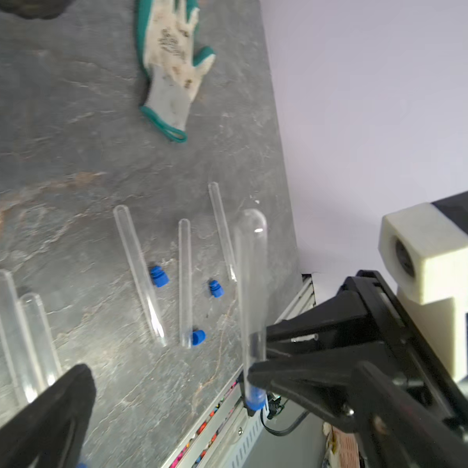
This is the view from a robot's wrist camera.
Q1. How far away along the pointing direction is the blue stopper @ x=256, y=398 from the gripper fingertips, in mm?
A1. 32 millimeters

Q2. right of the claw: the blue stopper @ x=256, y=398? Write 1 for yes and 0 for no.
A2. 1

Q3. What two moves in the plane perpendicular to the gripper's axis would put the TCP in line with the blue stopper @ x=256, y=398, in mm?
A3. 24 millimeters right, 61 millimeters down

